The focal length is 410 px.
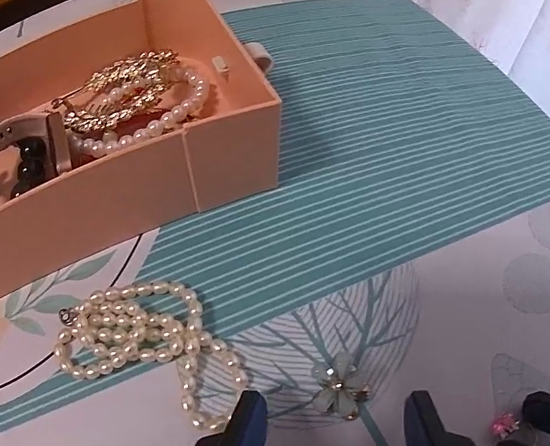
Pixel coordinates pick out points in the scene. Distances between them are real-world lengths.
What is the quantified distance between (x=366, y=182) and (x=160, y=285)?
103 mm

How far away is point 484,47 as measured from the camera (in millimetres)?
423

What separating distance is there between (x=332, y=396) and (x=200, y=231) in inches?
3.36

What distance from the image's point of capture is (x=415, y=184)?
0.615ft

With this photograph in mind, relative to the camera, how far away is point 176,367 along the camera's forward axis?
0.452ft

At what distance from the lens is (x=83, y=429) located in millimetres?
124

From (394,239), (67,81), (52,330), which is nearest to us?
(52,330)

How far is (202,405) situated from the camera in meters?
0.130

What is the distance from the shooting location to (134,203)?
0.504 feet

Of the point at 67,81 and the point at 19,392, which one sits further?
the point at 67,81

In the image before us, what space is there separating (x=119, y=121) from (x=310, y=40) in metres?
0.141

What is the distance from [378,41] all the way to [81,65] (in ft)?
0.640

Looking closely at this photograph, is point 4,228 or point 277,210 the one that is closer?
point 4,228

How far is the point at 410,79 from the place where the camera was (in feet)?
0.781

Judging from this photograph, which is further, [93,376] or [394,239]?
[394,239]

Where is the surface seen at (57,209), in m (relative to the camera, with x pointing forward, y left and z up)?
(0.136, 0.080, 0.008)

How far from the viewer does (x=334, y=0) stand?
0.300 m

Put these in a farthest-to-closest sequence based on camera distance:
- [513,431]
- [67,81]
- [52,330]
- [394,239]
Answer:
1. [67,81]
2. [394,239]
3. [52,330]
4. [513,431]

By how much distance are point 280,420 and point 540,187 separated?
7.26 inches

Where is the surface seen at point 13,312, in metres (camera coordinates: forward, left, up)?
(0.149, 0.116, -0.033)

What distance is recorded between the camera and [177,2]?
0.207 m

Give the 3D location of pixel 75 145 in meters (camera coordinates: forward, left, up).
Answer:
(0.182, 0.099, 0.041)

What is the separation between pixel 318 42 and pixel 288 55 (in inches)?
1.08
